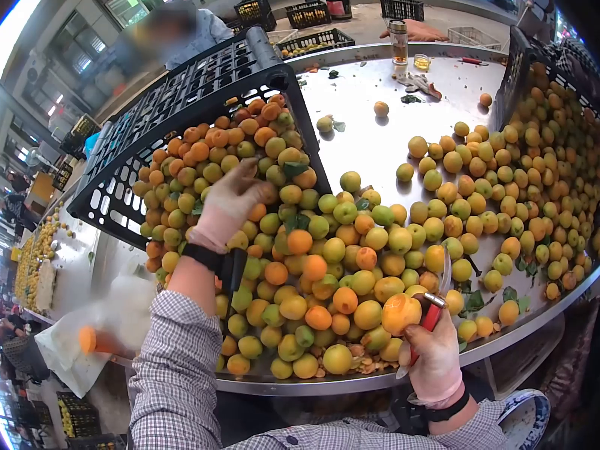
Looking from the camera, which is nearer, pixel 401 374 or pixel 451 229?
pixel 401 374

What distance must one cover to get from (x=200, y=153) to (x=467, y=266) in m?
0.589

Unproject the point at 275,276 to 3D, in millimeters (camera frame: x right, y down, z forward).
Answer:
(-44, 95, 419)

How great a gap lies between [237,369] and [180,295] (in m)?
0.208

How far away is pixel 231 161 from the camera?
1.539 feet

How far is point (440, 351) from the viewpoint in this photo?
0.193m

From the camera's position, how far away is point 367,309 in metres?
0.334

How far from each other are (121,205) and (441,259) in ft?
2.209

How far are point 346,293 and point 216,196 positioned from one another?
0.248 meters

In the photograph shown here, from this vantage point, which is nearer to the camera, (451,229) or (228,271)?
(228,271)

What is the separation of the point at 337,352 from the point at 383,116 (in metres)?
0.581

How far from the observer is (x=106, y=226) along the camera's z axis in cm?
37.8

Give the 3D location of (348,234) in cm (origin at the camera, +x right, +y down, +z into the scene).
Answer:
(9.1, 1.8, 42.8)

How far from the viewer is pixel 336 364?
1.028ft

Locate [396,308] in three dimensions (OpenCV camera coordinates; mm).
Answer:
(115, 96, 242)

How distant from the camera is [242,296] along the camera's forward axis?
41.0 centimetres

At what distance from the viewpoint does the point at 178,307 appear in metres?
0.255

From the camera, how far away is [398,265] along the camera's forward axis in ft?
1.246

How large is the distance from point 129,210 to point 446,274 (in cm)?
63.4

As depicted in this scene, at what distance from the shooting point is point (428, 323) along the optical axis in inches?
9.61

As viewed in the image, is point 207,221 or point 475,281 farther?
point 475,281
